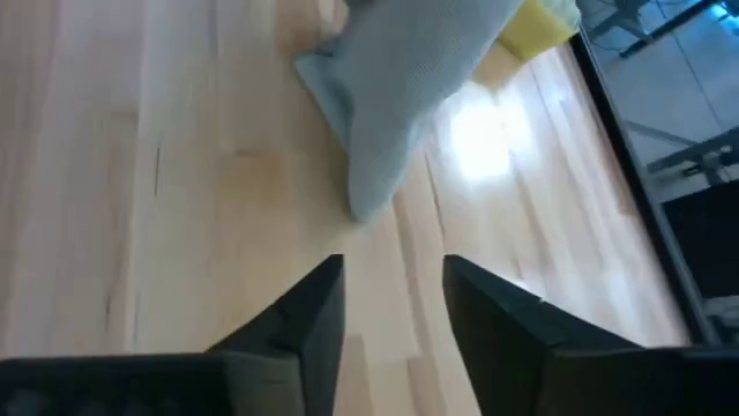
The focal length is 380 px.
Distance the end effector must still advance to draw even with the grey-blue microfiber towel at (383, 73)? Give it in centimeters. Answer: Around 16.6 centimeters
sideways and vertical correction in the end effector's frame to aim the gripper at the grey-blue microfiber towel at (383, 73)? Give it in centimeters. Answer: Left 0.1 centimeters, then up 5.2 centimeters
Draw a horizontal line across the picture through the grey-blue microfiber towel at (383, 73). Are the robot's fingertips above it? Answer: No
